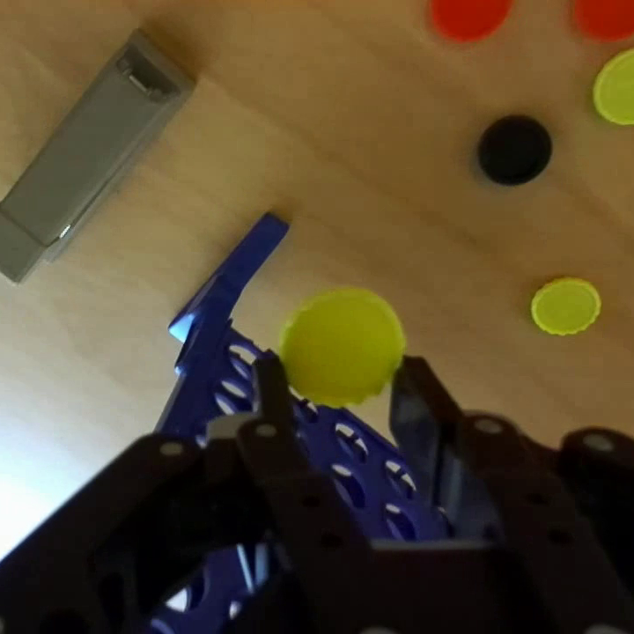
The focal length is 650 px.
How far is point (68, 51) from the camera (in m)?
0.329
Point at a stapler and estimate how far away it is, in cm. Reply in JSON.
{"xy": [82, 160], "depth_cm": 31.8}
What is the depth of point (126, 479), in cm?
10.9
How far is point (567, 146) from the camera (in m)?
0.299
